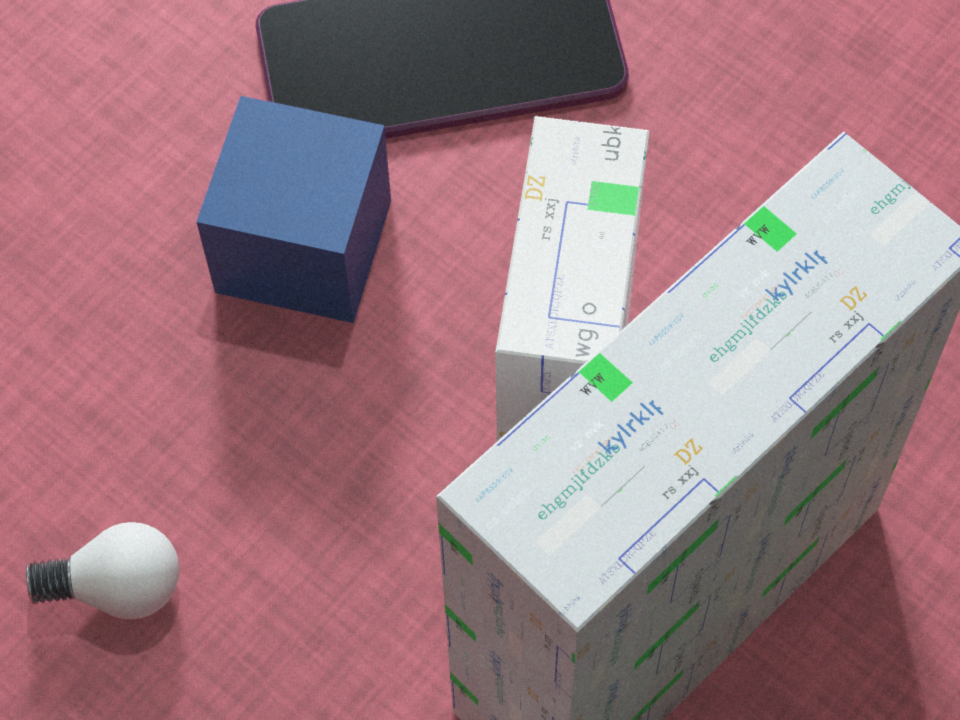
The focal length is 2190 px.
The distance between the lens and the phone at (439, 59) is 94.9cm.
Of the box at (700, 455) and the block at (296, 208), nearest the camera position is the box.
Looking through the camera, the bulb at (112, 573) is about 81.9cm away.
The actual distance between the phone at (439, 59) and the spot at pixel (666, 445) is close to 35.2cm.
In this image, the depth of the spot at pixel (586, 393) is roughly 65.0cm.
